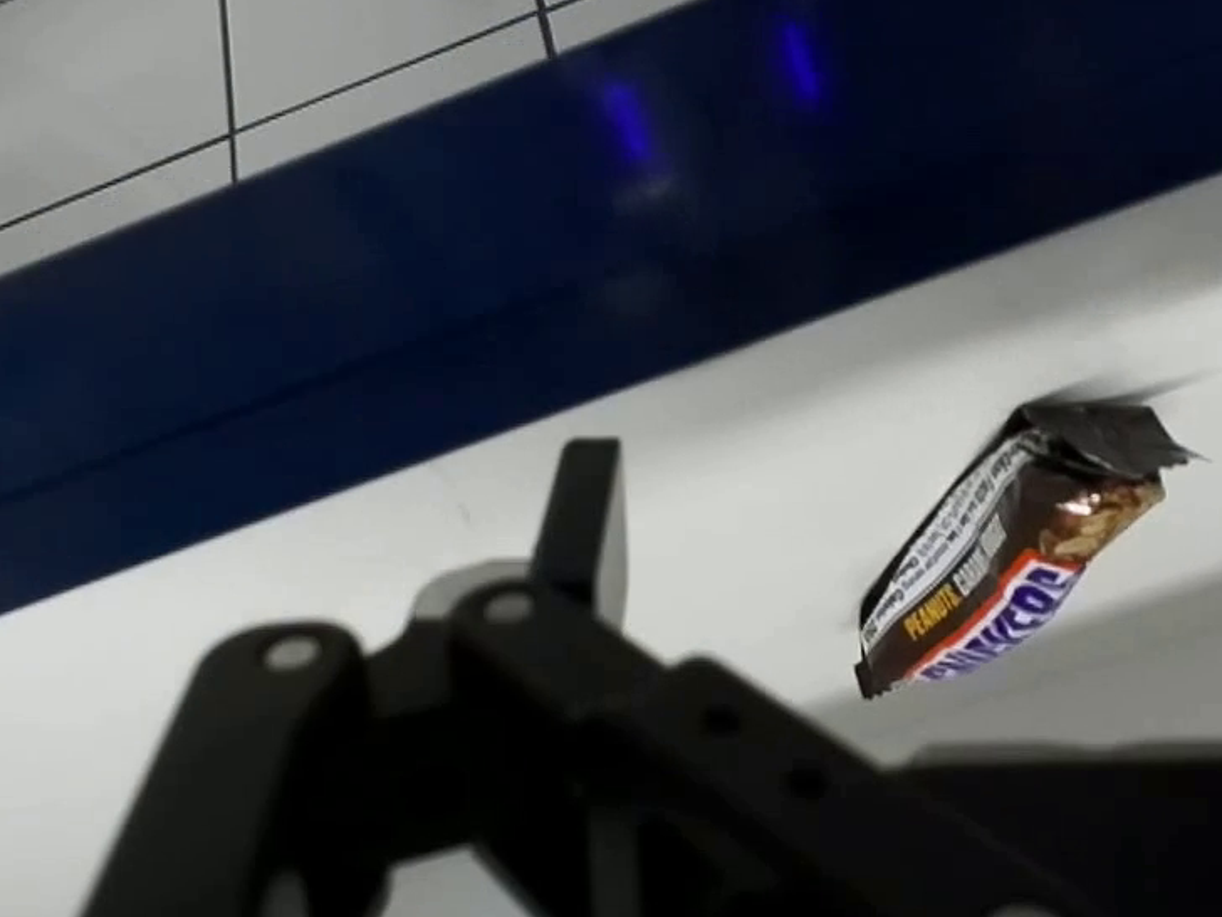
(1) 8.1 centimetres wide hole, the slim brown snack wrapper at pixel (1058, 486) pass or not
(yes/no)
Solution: yes
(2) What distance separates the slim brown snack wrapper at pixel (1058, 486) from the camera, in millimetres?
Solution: The camera is 239 millimetres from the slim brown snack wrapper at pixel (1058, 486).
